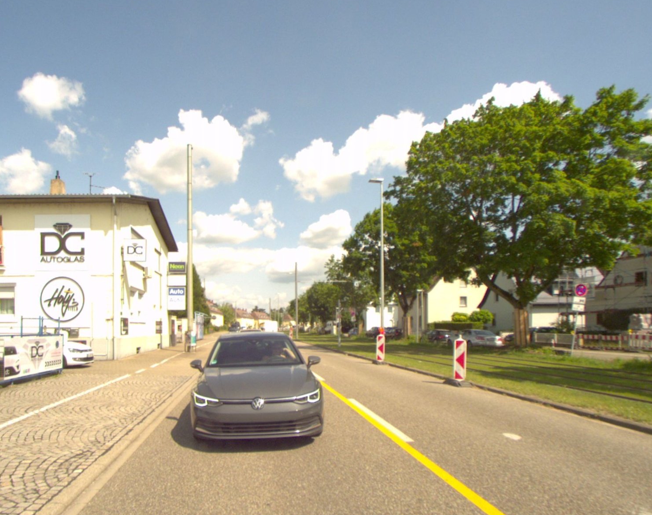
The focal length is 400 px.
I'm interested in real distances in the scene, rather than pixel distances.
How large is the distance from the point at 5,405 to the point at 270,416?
6380mm

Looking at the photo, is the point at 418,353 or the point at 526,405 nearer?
the point at 526,405

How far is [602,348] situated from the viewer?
29.6m

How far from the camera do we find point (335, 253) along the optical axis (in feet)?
195

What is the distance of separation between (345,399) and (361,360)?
11739 millimetres

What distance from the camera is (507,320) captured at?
49.7 meters

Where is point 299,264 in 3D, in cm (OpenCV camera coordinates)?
(-386, 107, 5366)

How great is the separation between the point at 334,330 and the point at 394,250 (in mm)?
31209

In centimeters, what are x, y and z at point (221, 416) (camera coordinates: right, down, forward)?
(-124, 188, 441)

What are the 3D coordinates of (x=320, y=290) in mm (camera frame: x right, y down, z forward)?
(-1554, 5998, 74177)

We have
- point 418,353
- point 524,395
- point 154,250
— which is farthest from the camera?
point 418,353

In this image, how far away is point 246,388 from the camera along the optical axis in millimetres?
4868

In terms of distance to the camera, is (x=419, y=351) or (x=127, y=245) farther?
(x=419, y=351)

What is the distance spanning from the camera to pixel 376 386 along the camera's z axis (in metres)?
10.7

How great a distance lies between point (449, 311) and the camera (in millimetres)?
63972

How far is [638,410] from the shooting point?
868 cm

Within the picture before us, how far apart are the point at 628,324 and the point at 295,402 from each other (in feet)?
116

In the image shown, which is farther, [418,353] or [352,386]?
[418,353]

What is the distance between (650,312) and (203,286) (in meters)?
59.4

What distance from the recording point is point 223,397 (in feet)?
15.0

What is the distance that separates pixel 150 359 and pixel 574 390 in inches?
618

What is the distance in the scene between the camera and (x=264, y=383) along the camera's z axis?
5123 millimetres

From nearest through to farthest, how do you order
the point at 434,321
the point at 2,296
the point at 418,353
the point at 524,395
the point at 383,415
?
1. the point at 383,415
2. the point at 524,395
3. the point at 2,296
4. the point at 418,353
5. the point at 434,321
